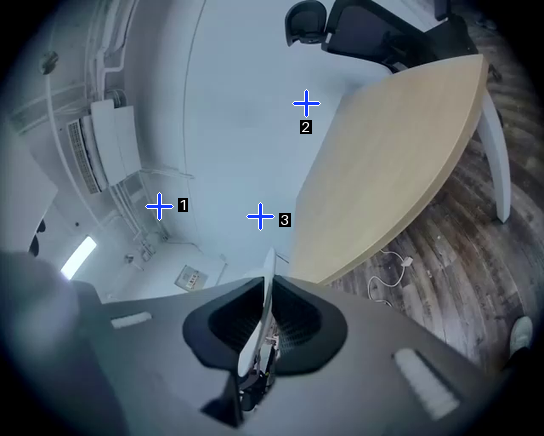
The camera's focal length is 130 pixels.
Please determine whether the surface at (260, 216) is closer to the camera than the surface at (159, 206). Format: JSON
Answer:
{"result": true}
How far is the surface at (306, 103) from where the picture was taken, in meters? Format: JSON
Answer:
{"result_m": 0.77}
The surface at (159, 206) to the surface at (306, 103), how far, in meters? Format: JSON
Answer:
{"result_m": 2.63}
